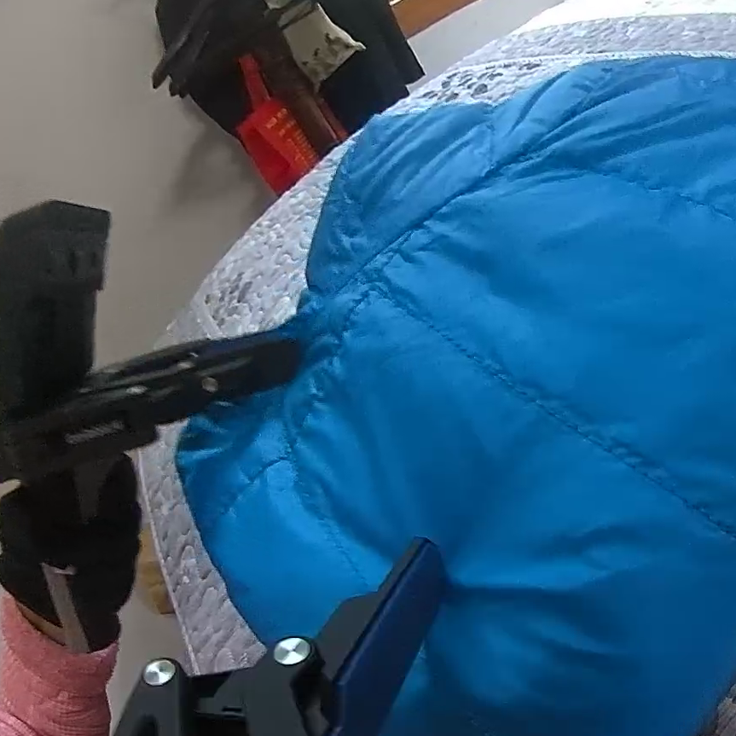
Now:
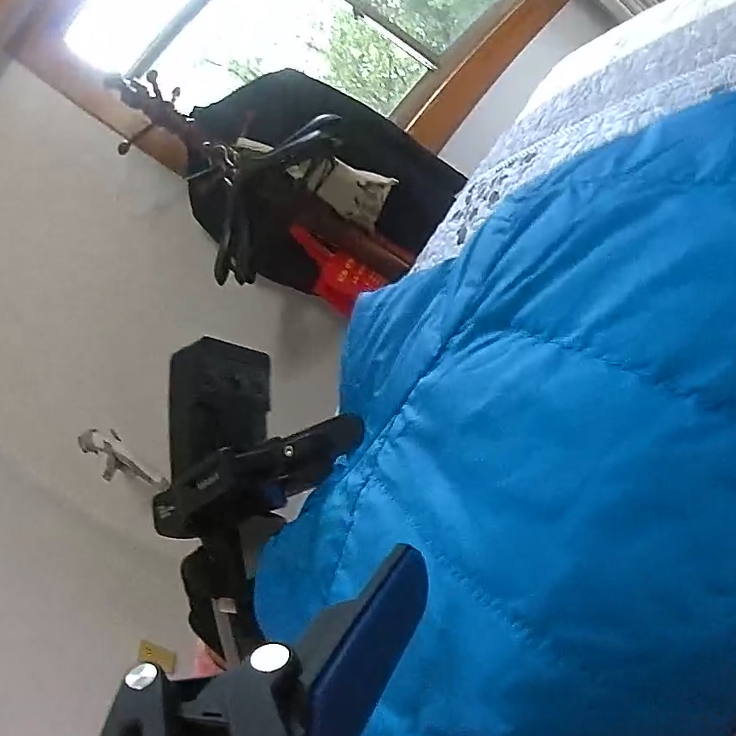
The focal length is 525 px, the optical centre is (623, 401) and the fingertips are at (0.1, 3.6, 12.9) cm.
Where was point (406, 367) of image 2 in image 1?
[433, 184]
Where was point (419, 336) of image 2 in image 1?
[453, 159]
